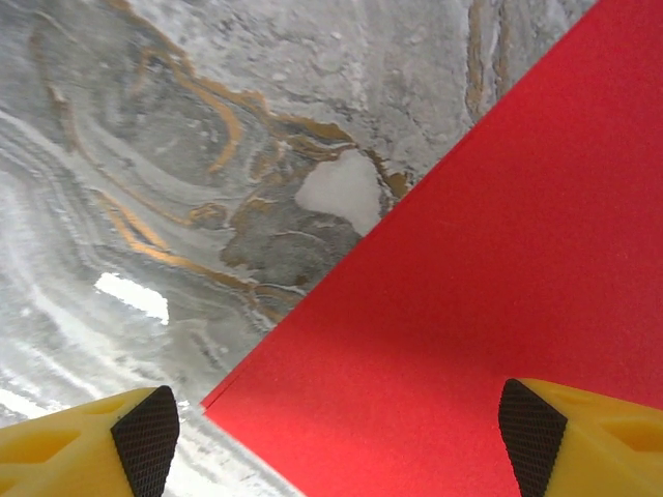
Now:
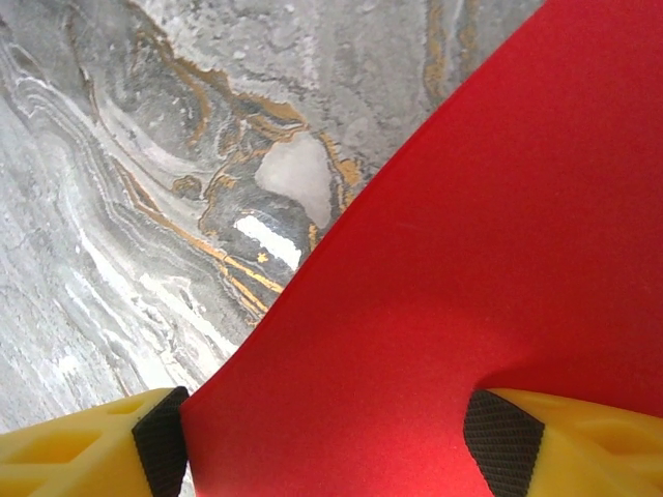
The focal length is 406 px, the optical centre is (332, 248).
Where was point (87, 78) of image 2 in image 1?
[60, 99]
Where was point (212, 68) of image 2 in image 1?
[245, 90]
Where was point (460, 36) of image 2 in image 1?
[495, 67]
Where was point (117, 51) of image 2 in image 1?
[111, 69]
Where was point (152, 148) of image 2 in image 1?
[159, 177]
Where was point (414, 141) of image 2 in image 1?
[465, 153]
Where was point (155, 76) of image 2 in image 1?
[168, 97]
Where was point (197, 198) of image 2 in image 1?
[220, 227]
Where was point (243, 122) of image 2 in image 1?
[283, 143]
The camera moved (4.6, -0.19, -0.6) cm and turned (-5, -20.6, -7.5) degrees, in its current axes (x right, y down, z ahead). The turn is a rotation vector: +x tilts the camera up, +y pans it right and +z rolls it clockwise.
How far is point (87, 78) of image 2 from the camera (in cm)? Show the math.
Match in image 1: (60, 99)
Lens distortion: small
Without the rotation = (60, 99) rotated by (5, 20.6, 7.5) degrees = (251, 60)
Shift in x = 251 - 87 = 164 px
Pixels from centre = 251 - 332 = -81 px
Depth = (focal length * move right - pixels from centre * move ahead) / shift = (406 * 4.6 - (-81) * (-0.6)) / 164 = (1867.6 - 48.6) / 164 = 1819 / 164 = 11.1 cm
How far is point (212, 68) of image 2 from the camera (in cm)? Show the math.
Match in image 1: (245, 90)
Lens distortion: small
Without the rotation = (245, 90) rotated by (5, 20.6, 7.5) degrees = (417, 47)
Shift in x = 417 - 212 = 205 px
Pixels from centre = 417 - 332 = 85 px
Depth = (focal length * move right - pixels from centre * move ahead) / shift = (406 * 4.6 - 85 * (-0.6)) / 205 = (1867.6 - (-51)) / 205 = 1918.6 / 205 = 9.4 cm
